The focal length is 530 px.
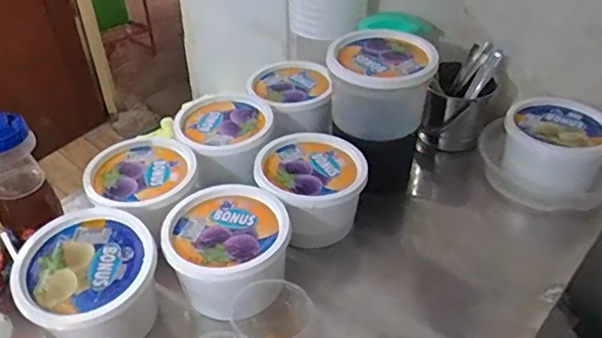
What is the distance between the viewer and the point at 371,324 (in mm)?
767

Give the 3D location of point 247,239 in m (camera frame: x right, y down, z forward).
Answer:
(-0.074, 0.097, 0.728)

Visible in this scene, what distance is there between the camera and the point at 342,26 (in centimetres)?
118.2

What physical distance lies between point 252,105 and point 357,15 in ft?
1.273

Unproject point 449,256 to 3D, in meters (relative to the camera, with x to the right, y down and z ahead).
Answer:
(0.265, 0.157, 0.957)

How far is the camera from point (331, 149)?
90.6cm

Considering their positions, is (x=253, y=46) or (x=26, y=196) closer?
(x=26, y=196)

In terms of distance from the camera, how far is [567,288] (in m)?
1.118

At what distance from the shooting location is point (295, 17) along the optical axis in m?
1.233

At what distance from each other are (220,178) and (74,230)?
11.32 inches

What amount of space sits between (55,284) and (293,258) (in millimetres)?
342

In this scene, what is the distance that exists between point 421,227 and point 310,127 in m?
0.281

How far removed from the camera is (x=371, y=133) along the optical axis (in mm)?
956

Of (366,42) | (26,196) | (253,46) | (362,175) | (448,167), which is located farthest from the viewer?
(253,46)

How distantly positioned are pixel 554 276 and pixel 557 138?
31.3 cm

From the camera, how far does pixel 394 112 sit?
0.981 metres

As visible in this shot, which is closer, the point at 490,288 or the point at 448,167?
the point at 490,288

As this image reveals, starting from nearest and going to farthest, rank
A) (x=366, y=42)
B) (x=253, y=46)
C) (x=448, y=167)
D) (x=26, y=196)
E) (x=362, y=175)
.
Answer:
1. (x=26, y=196)
2. (x=362, y=175)
3. (x=366, y=42)
4. (x=448, y=167)
5. (x=253, y=46)

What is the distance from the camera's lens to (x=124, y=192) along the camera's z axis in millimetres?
830

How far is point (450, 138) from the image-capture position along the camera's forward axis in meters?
1.088

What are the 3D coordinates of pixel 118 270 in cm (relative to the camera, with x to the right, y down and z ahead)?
(-23.5, 13.0, 67.7)

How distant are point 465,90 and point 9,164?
2.991ft
